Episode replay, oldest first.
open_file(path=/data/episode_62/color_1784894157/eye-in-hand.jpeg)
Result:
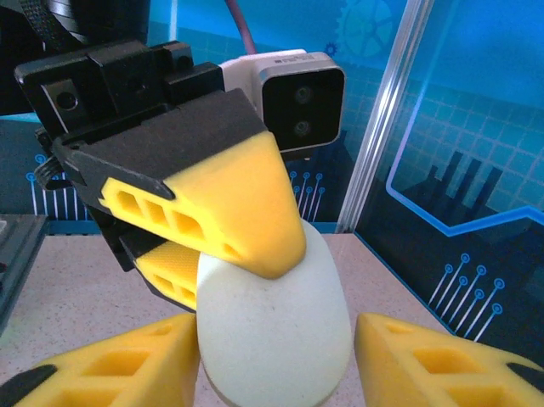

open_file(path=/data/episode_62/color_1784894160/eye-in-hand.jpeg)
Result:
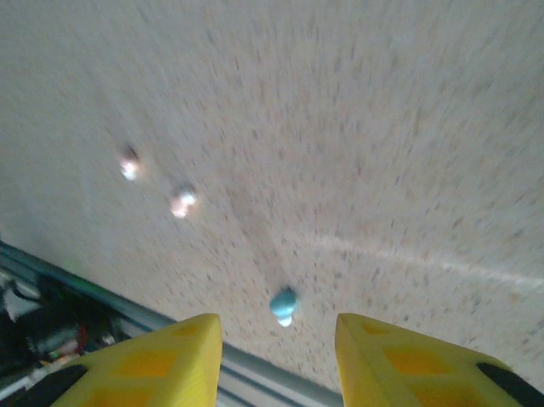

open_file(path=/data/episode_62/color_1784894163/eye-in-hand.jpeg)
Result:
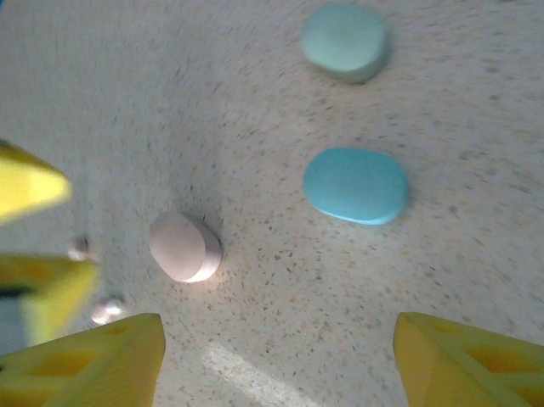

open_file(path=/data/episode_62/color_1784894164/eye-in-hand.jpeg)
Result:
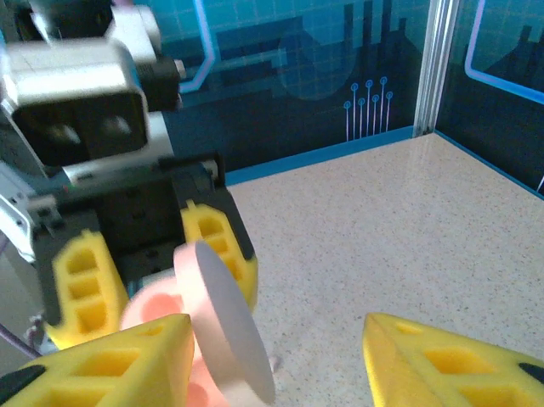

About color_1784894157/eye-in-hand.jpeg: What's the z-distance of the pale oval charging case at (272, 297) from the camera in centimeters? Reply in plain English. I'd say 8.7 cm.
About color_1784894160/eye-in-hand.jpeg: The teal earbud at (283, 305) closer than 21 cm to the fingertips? Yes
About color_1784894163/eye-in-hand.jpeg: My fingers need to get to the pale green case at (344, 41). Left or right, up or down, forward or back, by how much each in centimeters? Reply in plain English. The fingertips need to go 4.2 cm to the right, 7.4 cm up and 16.3 cm forward.
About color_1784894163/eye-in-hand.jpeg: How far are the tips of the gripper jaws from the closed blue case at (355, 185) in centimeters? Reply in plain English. Estimated at 11.1 cm.
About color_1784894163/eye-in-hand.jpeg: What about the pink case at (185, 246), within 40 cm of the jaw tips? Yes
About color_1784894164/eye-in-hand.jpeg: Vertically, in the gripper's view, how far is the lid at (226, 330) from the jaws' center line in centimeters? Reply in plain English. Around 0.3 cm down, I think.
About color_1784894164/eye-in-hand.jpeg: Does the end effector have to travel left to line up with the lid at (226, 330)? Yes
